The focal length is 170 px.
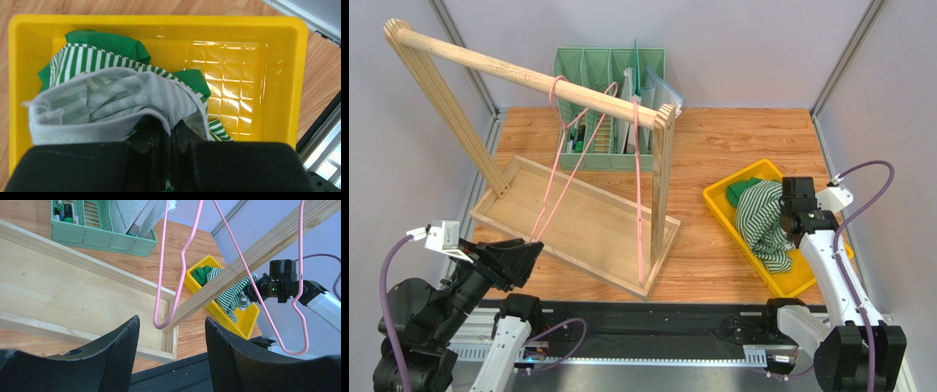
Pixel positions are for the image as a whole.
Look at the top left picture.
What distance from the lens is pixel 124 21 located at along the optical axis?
0.702ft

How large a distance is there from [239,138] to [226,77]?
9.2cm

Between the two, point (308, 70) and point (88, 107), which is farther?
point (308, 70)

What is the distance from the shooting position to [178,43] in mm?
258

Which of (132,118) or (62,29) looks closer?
(132,118)

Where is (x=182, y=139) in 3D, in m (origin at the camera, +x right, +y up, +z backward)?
(0.007, -0.022, -0.085)

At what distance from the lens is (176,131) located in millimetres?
99

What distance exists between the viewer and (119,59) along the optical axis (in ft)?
0.64

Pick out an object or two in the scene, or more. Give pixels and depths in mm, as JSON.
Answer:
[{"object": "yellow bin", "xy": [279, 72], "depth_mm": 219}]

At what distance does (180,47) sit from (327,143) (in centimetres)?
25.4

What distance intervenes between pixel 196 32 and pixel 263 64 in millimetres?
107

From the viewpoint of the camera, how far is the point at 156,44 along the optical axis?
0.26 metres

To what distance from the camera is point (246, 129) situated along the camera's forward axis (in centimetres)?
25.4

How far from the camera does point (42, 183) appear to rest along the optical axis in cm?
3.0

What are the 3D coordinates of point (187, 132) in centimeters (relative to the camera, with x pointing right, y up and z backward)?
(1.1, -2.0, -9.5)

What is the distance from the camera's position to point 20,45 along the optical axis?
23.5 cm

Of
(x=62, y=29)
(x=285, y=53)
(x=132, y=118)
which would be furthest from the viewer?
(x=62, y=29)

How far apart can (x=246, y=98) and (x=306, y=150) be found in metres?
0.12
